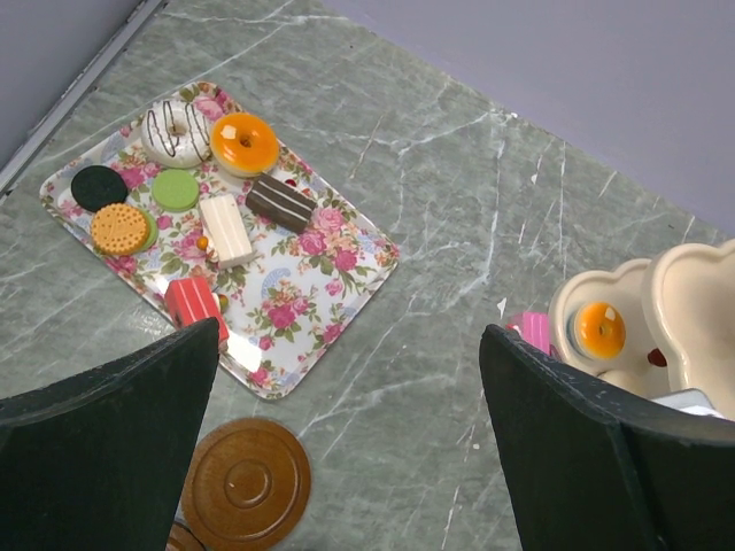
(1) Moving the orange doughnut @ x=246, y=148 the greatest distance sideways to touch a side border, which border, right or left, would it touch?
Solution: right
(2) Where would the orange doughnut land, bottom or top, once the image is given a quarter-turn clockwise?
Solution: top
